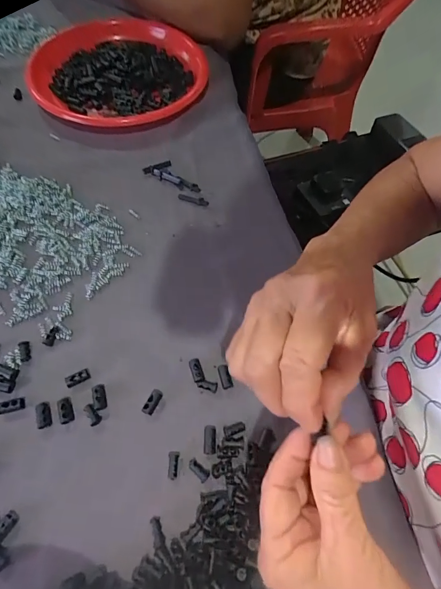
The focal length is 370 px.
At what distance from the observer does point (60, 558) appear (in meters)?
0.247

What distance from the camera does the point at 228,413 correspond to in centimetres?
29.5

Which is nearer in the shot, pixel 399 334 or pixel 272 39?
pixel 399 334

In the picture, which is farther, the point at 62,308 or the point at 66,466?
the point at 62,308

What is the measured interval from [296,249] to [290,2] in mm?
455

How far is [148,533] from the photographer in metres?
0.258

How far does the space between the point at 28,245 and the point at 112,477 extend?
9.10 inches

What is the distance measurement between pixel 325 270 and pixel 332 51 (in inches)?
26.96

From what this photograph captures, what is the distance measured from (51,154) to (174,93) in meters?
0.171

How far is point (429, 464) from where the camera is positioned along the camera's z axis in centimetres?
23.0

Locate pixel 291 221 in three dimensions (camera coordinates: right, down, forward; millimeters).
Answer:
(112, -115, 582)

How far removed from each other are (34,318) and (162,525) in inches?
7.87

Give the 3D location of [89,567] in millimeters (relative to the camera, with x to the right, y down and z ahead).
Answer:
(-86, 181, 244)

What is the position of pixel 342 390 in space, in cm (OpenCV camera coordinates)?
(6.6, 5.2, 20.0)

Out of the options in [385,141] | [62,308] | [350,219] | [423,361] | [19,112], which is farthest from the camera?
[385,141]

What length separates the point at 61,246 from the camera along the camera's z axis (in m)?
0.365

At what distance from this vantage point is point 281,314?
0.634ft

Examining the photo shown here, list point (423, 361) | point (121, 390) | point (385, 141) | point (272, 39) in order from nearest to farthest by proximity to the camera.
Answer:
point (423, 361), point (121, 390), point (272, 39), point (385, 141)

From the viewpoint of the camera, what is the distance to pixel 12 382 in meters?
0.297

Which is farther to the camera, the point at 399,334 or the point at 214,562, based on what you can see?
the point at 399,334

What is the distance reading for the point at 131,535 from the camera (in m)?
0.258

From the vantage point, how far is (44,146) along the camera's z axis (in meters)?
0.430

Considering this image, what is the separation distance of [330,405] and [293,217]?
0.427m
